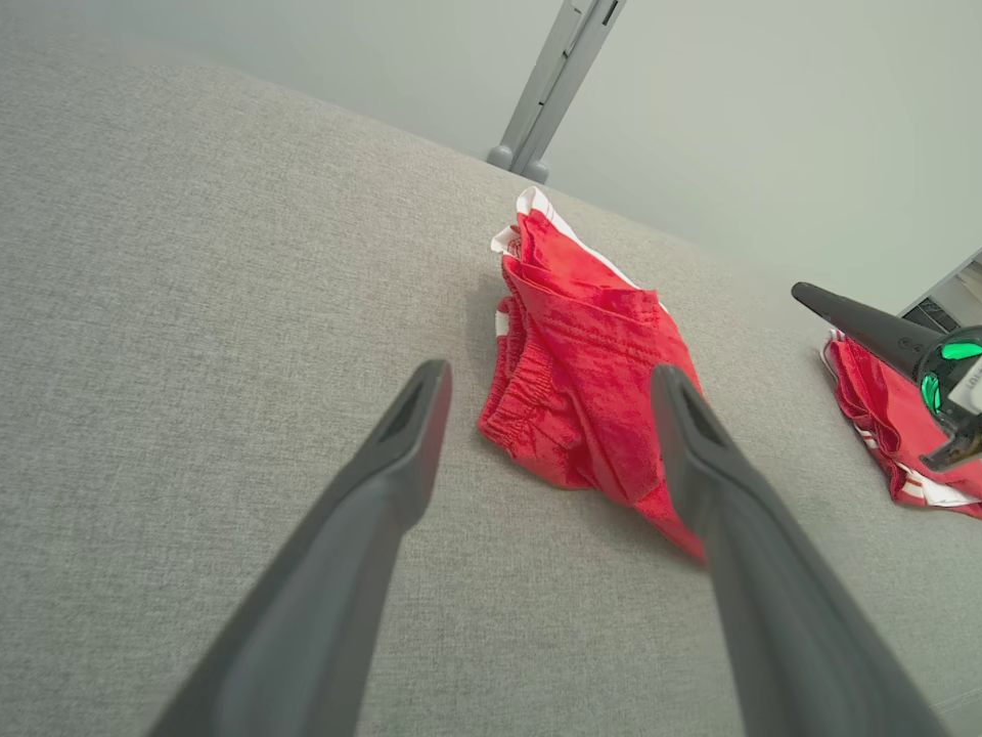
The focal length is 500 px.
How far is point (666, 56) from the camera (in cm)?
75.5
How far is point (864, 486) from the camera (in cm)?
40.6
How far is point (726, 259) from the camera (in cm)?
60.2
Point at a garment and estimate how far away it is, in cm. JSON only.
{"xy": [879, 400], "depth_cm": 45.0}
